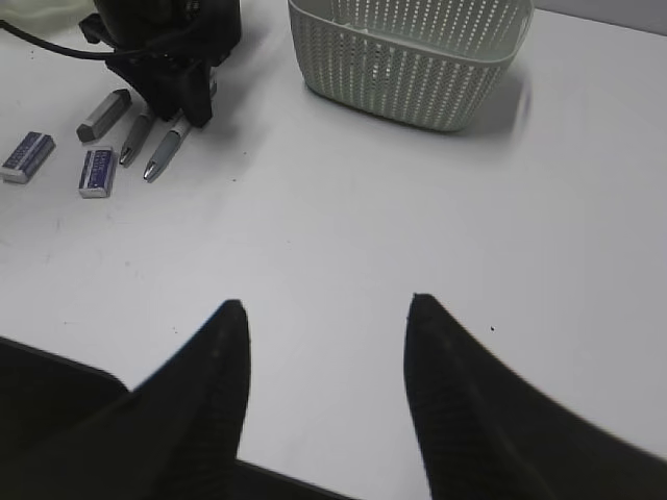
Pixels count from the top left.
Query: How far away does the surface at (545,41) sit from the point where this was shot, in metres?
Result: 0.583 metres, roughly.
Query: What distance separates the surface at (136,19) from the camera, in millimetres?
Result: About 375 millimetres.
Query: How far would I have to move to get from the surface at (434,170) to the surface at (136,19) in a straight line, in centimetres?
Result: Roughly 26.7 centimetres.
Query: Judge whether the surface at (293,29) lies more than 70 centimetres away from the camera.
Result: no
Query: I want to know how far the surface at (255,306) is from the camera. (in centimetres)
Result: Around 36.9 centimetres.
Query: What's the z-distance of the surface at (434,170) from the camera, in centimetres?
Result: That's 45.8 centimetres.
